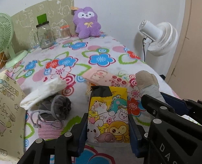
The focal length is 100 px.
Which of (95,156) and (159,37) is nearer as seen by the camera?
(95,156)

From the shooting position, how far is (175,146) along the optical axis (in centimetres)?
3.5

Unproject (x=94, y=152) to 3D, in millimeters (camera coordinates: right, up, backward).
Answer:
(-11, -102, -119)

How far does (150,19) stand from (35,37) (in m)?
0.86

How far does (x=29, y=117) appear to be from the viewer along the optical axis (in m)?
0.17

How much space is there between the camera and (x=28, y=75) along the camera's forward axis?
0.28 metres

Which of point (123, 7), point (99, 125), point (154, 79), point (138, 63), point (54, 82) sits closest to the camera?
point (99, 125)

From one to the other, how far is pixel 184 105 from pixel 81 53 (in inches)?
13.28

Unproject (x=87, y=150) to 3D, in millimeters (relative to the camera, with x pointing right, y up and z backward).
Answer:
(-22, -100, -122)

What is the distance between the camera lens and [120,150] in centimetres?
11.9

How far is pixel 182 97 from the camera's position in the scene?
0.91 m

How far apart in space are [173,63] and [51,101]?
51.18 inches

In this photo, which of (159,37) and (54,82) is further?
(159,37)

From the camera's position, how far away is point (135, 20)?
24.80 inches

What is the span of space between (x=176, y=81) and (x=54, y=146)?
134.1 centimetres

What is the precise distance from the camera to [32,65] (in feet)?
1.08

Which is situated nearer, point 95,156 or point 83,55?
point 95,156

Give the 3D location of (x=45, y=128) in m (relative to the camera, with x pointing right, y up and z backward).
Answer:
(-0.103, -0.083, -0.148)

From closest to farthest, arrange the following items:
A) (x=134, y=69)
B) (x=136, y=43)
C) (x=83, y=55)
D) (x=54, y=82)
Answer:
(x=54, y=82) → (x=134, y=69) → (x=83, y=55) → (x=136, y=43)

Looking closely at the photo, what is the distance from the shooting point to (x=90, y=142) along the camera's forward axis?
0.09 metres

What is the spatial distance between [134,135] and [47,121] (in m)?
0.16

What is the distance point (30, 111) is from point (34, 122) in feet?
0.11

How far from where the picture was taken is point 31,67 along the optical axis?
32.0 cm
